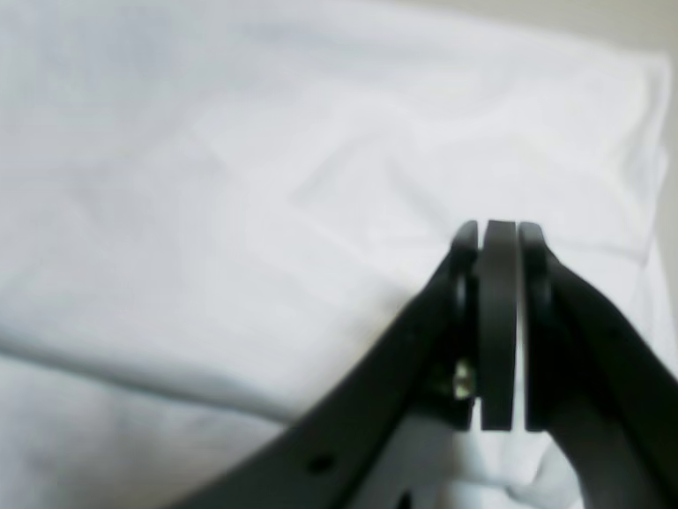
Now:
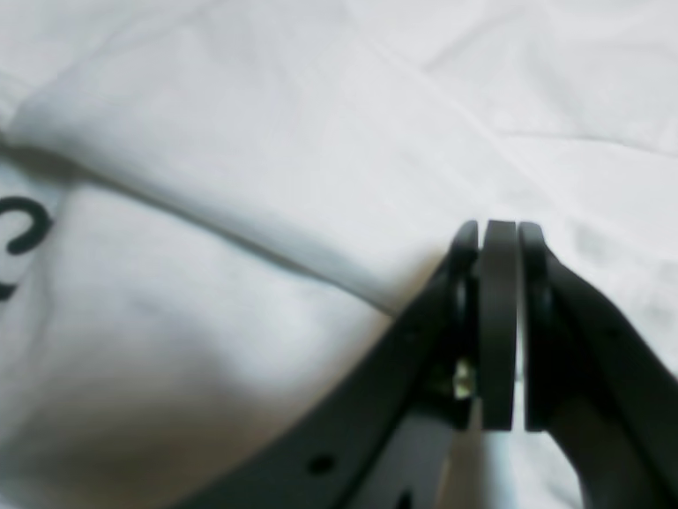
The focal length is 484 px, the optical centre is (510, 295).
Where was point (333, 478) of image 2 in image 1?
on the gripper
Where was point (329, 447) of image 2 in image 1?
on the gripper
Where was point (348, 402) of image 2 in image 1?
on the gripper
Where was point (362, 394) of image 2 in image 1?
on the gripper
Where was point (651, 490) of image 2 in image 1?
on the gripper
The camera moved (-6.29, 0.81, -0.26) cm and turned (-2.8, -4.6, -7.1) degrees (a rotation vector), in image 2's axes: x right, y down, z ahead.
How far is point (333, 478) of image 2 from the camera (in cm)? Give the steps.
Match in image 1: it moves with the camera, so can't triangulate
Depth ≈ 5.6 cm
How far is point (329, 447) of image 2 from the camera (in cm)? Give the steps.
Match in image 1: it moves with the camera, so can't triangulate
Depth ≈ 6.0 cm
